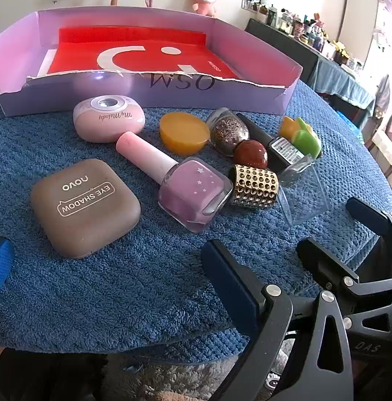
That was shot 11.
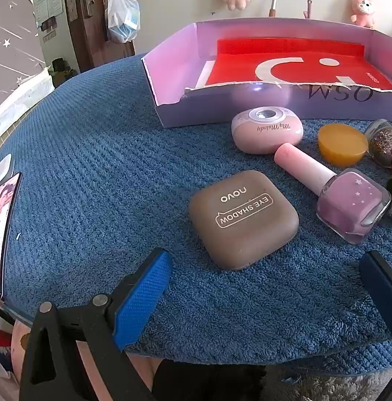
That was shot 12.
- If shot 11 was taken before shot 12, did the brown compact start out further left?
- yes
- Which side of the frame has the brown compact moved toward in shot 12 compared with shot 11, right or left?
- right
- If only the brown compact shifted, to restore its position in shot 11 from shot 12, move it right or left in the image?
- left
